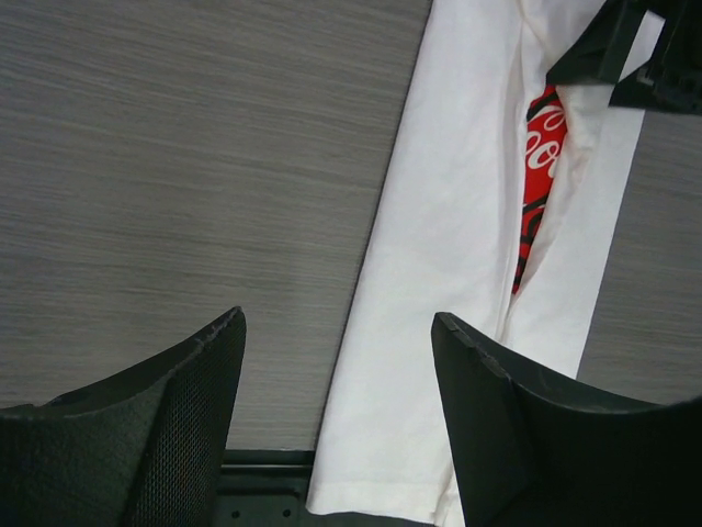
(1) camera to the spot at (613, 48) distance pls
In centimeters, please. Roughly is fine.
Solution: Approx. 32 cm.
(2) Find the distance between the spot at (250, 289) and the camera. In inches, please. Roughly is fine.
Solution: Approx. 13 in.
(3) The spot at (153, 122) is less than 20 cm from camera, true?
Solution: No.
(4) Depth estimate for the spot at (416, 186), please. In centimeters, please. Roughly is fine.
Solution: Approx. 37 cm.
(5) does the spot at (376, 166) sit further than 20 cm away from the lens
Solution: Yes.
